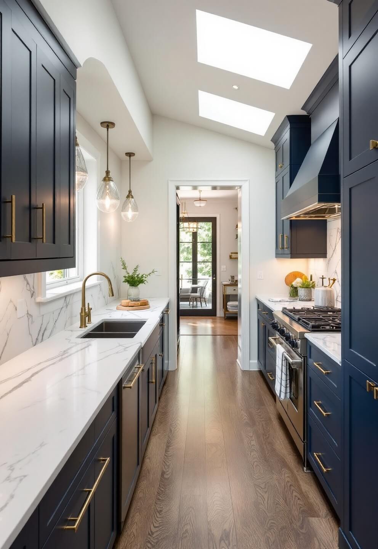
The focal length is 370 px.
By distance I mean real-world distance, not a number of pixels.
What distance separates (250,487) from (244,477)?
0.37 ft

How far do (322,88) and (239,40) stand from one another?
0.76 m

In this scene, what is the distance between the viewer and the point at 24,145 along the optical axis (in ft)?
4.38

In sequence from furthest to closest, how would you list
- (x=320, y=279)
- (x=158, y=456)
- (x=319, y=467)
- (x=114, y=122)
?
(x=320, y=279) > (x=114, y=122) > (x=158, y=456) > (x=319, y=467)

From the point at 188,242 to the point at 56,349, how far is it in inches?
279

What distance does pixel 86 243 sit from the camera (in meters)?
3.53

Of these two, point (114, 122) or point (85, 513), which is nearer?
point (85, 513)

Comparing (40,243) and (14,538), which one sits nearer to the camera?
(14,538)

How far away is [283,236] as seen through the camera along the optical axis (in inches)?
164

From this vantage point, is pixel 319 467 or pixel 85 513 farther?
pixel 319 467

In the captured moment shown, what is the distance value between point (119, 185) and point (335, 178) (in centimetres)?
267

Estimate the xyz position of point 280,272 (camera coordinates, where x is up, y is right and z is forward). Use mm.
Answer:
(26, 1123, 4598)

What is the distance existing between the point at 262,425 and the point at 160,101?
341 centimetres

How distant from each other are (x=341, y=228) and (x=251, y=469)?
1.70 meters

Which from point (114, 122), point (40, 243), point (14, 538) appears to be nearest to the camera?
point (14, 538)

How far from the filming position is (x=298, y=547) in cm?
180

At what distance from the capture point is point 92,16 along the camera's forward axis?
6.78 feet

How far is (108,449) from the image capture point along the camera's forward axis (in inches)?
60.8

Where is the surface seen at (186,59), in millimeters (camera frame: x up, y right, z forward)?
(1774, -20, 3080)

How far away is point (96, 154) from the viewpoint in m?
3.54

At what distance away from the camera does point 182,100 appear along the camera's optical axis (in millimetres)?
3900

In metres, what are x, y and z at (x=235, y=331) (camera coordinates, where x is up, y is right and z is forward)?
(-1.09, 0.89, 7.15)

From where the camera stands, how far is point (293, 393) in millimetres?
2689
